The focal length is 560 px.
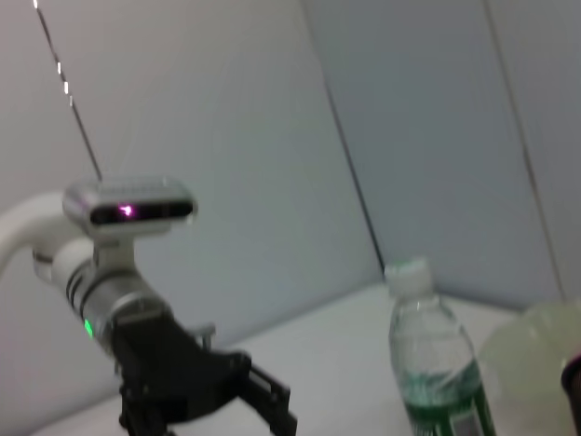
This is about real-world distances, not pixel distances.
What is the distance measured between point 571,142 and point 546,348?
20.4cm

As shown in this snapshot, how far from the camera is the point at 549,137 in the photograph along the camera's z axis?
1.908ft

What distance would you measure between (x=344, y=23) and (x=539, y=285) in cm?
46.4

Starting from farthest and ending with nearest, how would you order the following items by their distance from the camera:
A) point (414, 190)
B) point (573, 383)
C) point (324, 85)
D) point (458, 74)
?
point (324, 85) → point (414, 190) → point (458, 74) → point (573, 383)

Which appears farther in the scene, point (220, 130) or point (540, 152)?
point (220, 130)

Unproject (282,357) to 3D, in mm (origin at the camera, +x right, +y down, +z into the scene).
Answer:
(-11, 194, 788)

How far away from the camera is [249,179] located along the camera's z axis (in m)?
0.91

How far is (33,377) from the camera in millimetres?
798

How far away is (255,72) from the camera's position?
907mm

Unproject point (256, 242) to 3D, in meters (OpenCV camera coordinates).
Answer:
(-0.055, 0.040, 0.916)

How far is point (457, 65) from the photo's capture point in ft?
2.19

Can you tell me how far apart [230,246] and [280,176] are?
0.465 ft

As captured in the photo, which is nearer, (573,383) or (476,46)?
(573,383)

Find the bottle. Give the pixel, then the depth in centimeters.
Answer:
[439, 374], 38.7 centimeters

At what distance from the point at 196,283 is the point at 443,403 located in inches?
21.82

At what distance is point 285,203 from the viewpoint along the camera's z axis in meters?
0.93

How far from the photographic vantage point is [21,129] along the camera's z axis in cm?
78.0

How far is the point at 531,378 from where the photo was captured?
0.48 meters
